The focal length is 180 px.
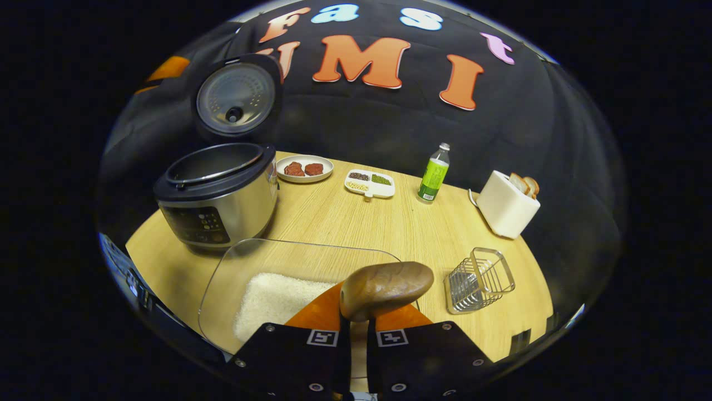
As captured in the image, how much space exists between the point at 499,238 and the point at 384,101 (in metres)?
0.68

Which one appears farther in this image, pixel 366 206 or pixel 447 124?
pixel 447 124

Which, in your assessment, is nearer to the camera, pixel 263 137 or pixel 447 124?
pixel 447 124

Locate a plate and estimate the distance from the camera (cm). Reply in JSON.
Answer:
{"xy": [305, 167], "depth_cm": 59.4}

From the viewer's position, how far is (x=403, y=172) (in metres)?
0.74

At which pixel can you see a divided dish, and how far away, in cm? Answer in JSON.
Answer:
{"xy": [369, 184], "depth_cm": 55.2}

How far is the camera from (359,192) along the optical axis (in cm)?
51.0

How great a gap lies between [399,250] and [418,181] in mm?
414

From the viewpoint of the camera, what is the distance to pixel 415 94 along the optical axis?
0.53 meters

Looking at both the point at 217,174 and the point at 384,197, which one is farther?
the point at 384,197

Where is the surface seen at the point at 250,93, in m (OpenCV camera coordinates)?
(-0.212, -0.249, 0.233)

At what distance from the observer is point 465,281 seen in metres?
0.22

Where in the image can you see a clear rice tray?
[288, 278]

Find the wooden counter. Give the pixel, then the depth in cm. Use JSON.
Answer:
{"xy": [356, 222], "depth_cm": 40.2}

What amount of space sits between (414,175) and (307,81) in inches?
25.94

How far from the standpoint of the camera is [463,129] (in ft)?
1.87

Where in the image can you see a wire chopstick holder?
[479, 279]

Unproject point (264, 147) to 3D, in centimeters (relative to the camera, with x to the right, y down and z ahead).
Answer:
(-19.0, -13.2, 31.0)

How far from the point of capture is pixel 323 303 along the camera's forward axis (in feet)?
0.32

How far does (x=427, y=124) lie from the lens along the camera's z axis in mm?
596

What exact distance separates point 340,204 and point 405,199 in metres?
0.20

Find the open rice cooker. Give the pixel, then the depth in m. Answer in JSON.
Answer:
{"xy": [220, 192], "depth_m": 0.178}

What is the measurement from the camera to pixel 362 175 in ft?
1.97
